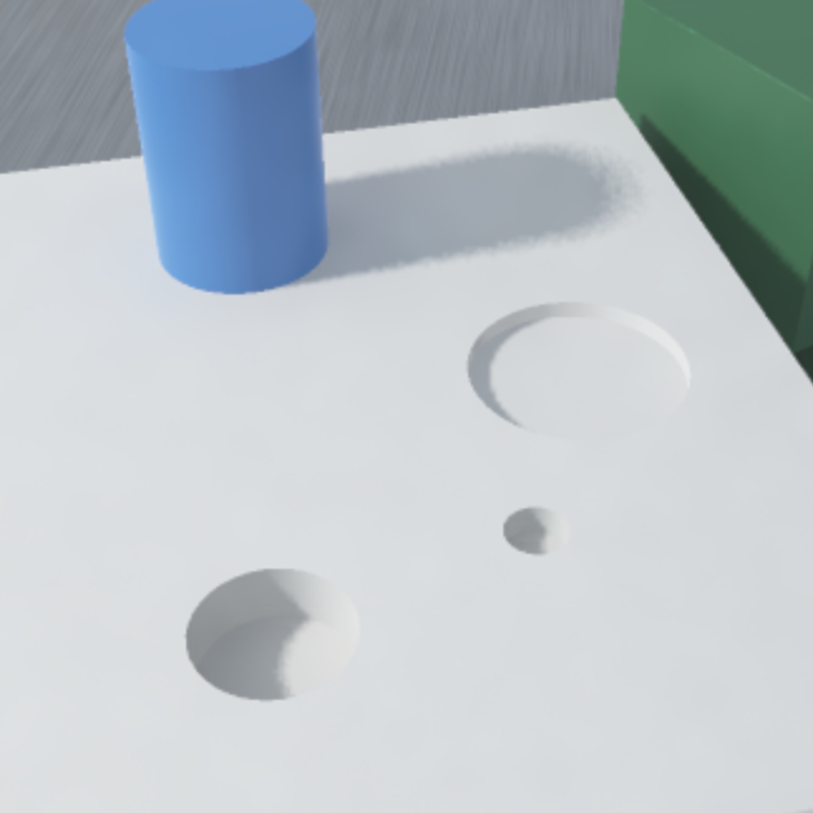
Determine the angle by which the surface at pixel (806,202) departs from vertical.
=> 0 degrees
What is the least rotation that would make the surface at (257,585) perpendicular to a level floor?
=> 1 degree
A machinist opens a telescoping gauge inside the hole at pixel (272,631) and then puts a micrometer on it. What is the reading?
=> 3 cm
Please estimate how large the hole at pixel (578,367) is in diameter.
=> 5 cm
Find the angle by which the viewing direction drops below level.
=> 40 degrees
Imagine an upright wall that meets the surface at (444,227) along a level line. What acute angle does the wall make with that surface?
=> 90 degrees
